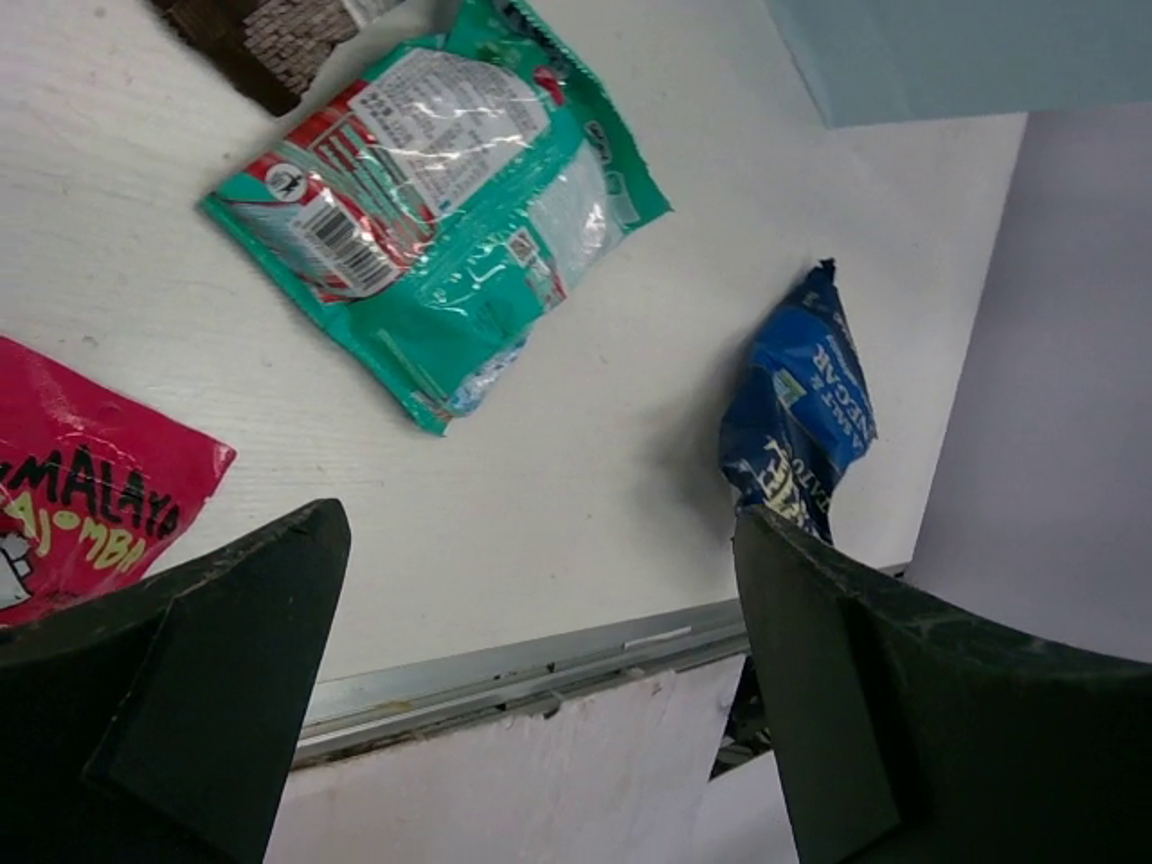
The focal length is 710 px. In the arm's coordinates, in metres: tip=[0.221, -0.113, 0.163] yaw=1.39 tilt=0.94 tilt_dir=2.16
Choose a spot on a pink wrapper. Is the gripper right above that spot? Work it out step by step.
Pink wrapper: pixel (74, 522)
Where the gripper would land: (257, 401)
Offset right in the picture ~ -0.064 m
Offset up in the picture ~ -0.020 m
Picture right, in the arm's axes = (cos(yaw), sin(yaw)) = (cos(1.39), sin(1.39)) = (0.180, 0.984)
Picture up, in the arm's axes = (-sin(yaw), cos(yaw)) = (-0.984, 0.180)
Move = offset right * picture right + offset up * picture up = -0.064 * (0.180, 0.984) + (-0.020) * (-0.984, 0.180) = (0.008, -0.067) m
Goal = tip + move = (0.221, -0.113) + (0.008, -0.067) = (0.229, -0.180) m
Distance to move = sqrt(0.008**2 + (-0.067)**2) = 0.067 m
Lined up (within 0.02 m)? 0.067 >= 0.02, so no
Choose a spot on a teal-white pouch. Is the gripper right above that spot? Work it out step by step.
Teal-white pouch: pixel (440, 216)
Where the gripper would land: (257, 401)
Offset right in the picture ~ 0.062 m
Offset up in the picture ~ 0.063 m
Picture right, in the arm's axes = (cos(yaw), sin(yaw)) = (cos(1.39), sin(1.39)) = (0.180, 0.984)
Picture up, in the arm's axes = (-sin(yaw), cos(yaw)) = (-0.984, 0.180)
Move = offset right * picture right + offset up * picture up = 0.062 * (0.180, 0.984) + 0.063 * (-0.984, 0.180) = (-0.051, 0.072) m
Goal = tip + move = (0.221, -0.113) + (-0.051, 0.072) = (0.170, -0.041) m
Distance to move = sqrt((-0.051)**2 + 0.072**2) = 0.088 m
Lined up (within 0.02 m)? 0.088 >= 0.02, so no
